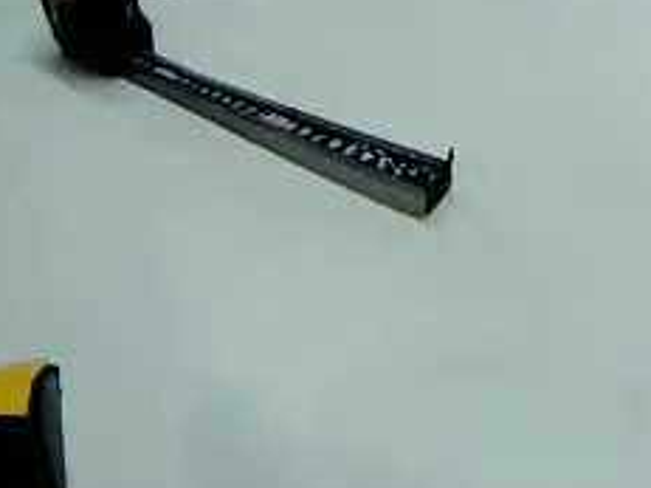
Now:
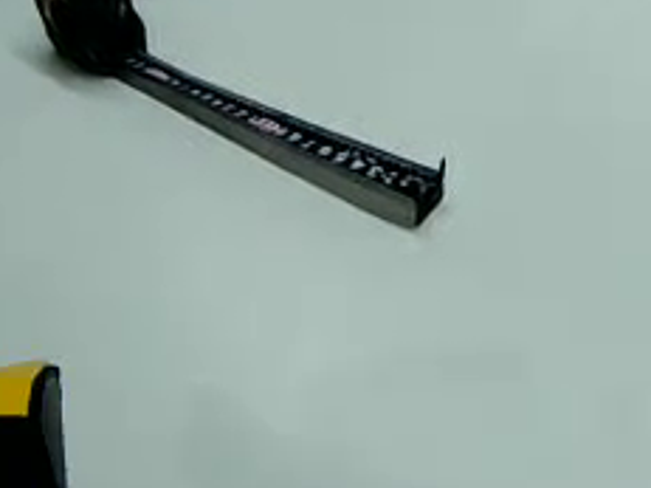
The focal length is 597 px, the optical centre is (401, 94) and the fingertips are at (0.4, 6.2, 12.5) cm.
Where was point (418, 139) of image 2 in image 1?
[425, 134]
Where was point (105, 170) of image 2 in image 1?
[117, 168]
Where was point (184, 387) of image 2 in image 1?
[192, 383]
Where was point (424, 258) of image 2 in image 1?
[432, 250]
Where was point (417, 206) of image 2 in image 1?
[426, 195]
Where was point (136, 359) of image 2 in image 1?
[151, 351]
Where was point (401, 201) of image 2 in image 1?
[411, 191]
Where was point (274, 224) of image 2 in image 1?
[286, 216]
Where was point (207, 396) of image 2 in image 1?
[215, 391]
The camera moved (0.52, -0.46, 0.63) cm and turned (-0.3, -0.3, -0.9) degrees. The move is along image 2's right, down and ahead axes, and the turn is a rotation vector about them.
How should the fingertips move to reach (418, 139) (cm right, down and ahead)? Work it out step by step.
Same point in image 1: (425, 134)
Lens distortion: too large to triangulate
Estimated depth ~ 32.0 cm
Right of the camera = (x - centre x) * depth / focal length = (418 - 401) * 32.0 / 597 = 0.9 cm
Down from the camera = (y - centre y) * depth / focal length = (139 - 94) * 32.0 / 597 = 2.4 cm
From the fingertips = (right, down, depth) - fingertips = (0.9, 2.4, 32.0) - (0.4, 6.2, 12.5) = (0.5, -3.8, 19.5) cm
Between the fingers? no
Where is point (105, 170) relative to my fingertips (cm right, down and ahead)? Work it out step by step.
Same point in image 1: (117, 168)
Lens distortion: too large to triangulate
Estimated depth ~ 29.8 cm
Right of the camera ~ -16.3 cm
Down from the camera ~ 4.2 cm
From the fingertips = (right, down, depth) - fingertips = (-16.3, 4.2, 29.8) - (0.4, 6.2, 12.5) = (-16.7, -2.0, 17.3) cm
Between the fingers? no
